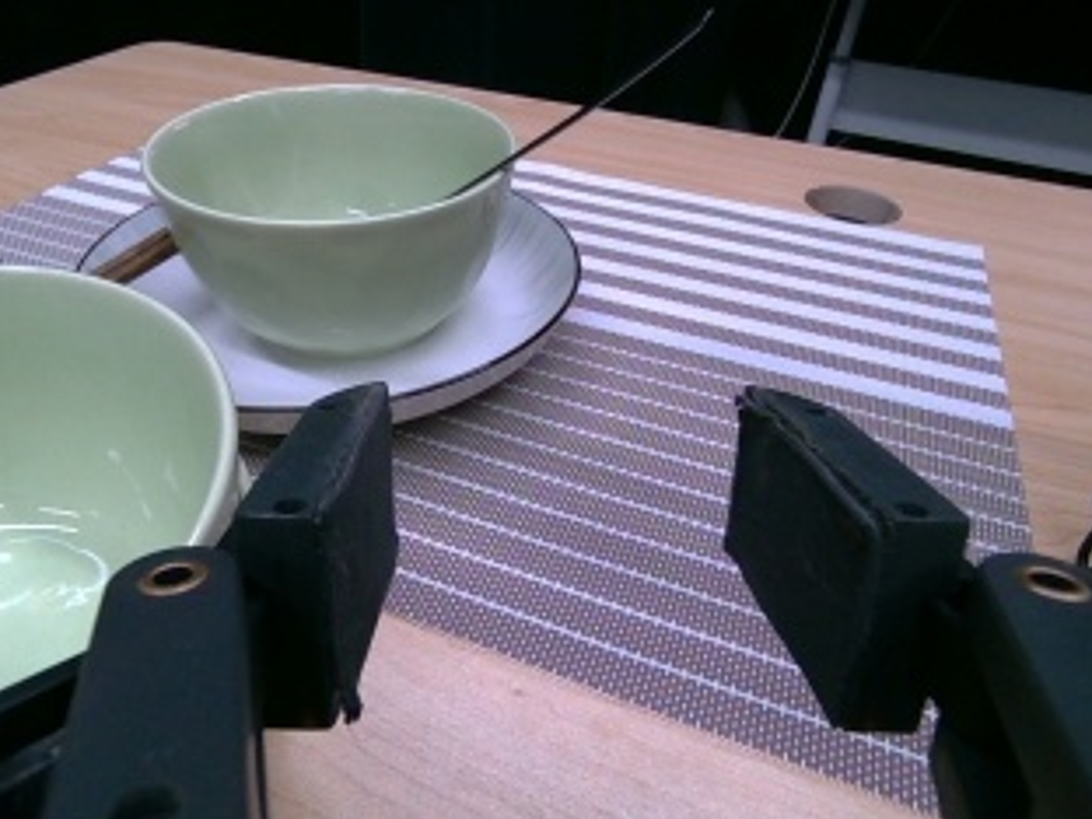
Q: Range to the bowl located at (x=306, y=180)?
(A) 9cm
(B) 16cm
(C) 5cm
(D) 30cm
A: D
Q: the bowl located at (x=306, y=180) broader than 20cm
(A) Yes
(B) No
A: B
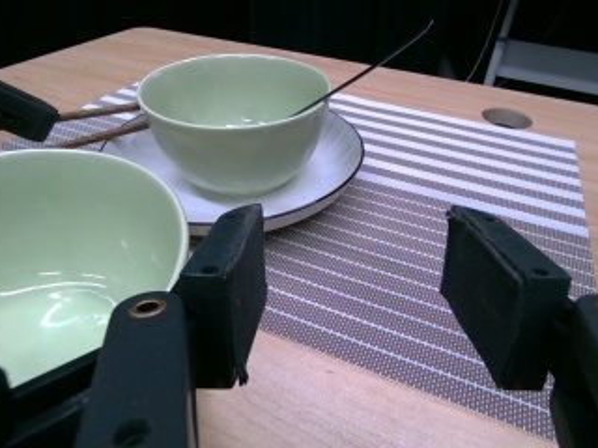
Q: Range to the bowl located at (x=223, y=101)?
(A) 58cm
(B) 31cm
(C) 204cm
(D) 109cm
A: B
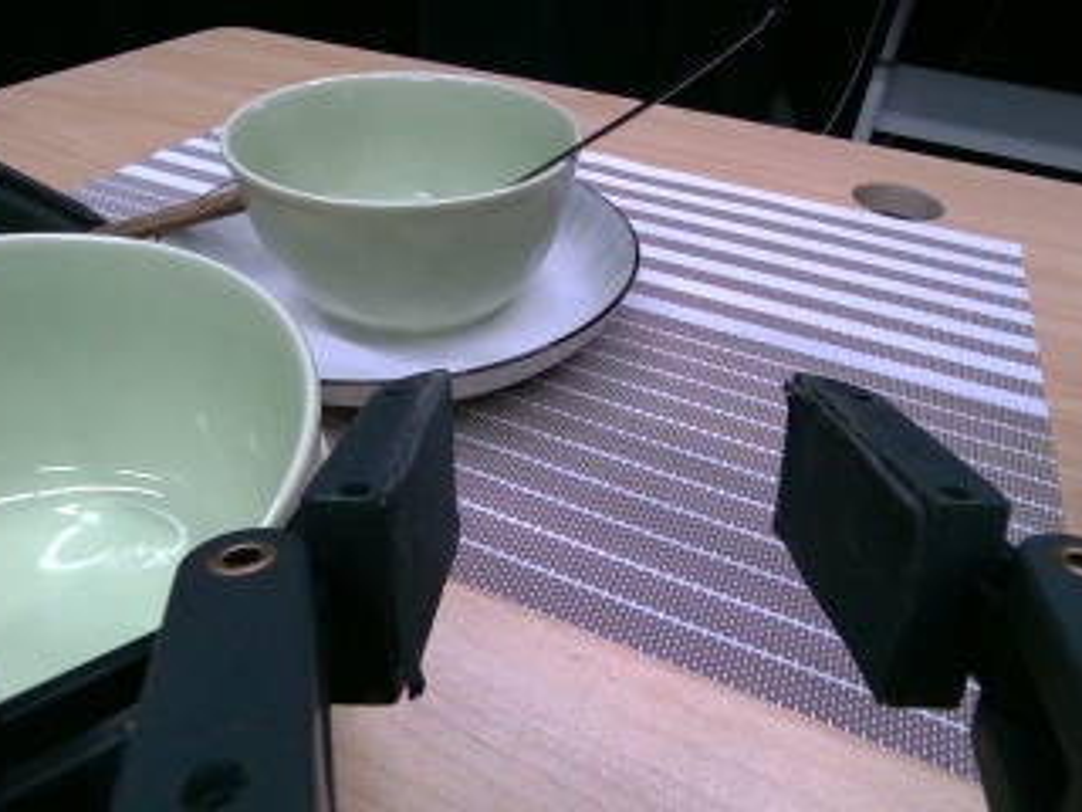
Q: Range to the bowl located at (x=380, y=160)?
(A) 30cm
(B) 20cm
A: A
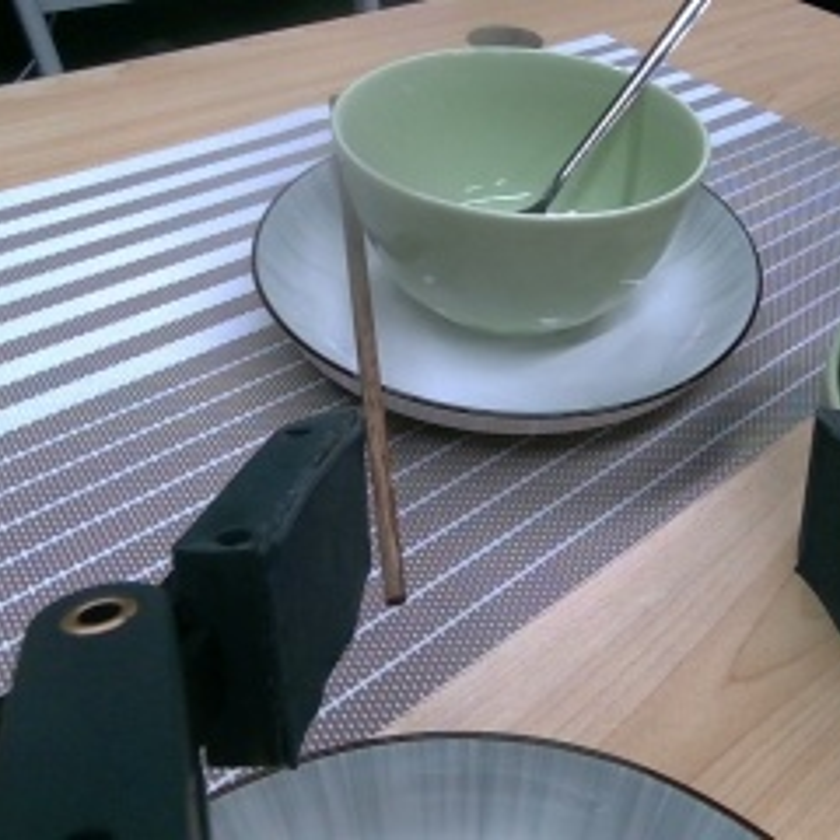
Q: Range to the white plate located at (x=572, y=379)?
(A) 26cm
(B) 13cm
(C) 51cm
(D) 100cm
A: A
